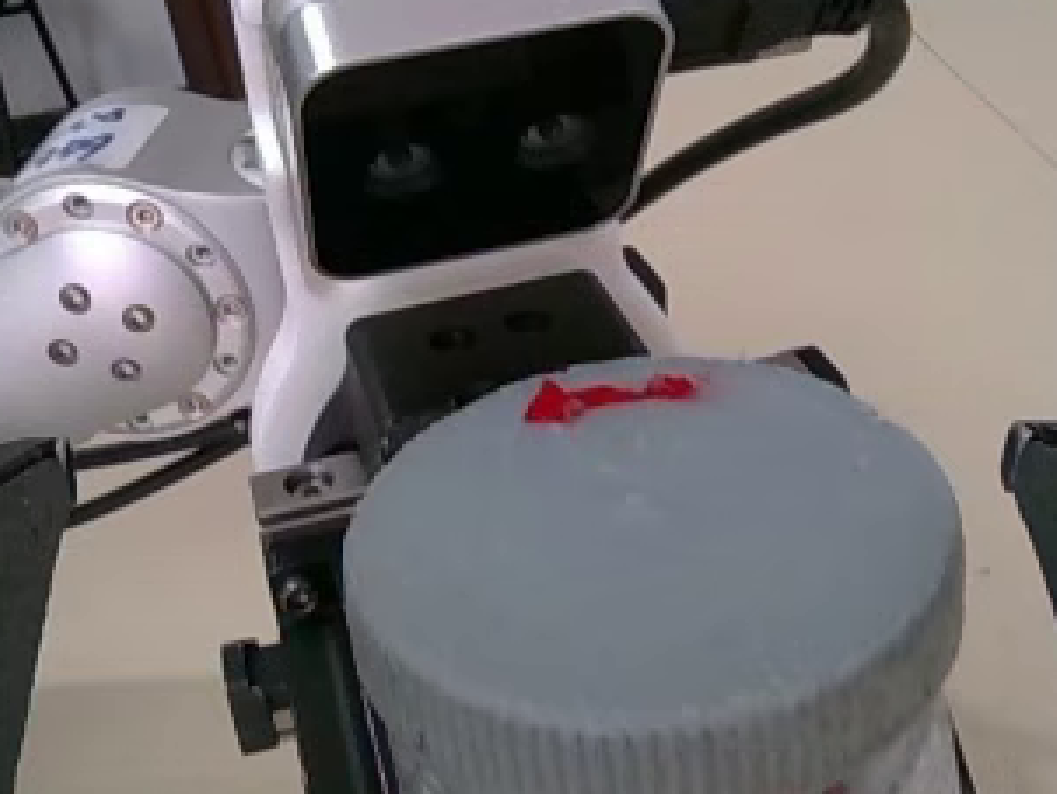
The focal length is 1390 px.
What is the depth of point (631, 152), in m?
0.164
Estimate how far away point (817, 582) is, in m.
0.092
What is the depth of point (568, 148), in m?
0.161
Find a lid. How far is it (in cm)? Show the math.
Location: (656, 571)
Edges: (348, 589), (960, 589)
Span in the image = 960 - 348 = 612 px
True span ~ 4.2 cm
Depth = focal length * true span / span in the image = 1390 * 4.2 / 612 = 9.5 cm
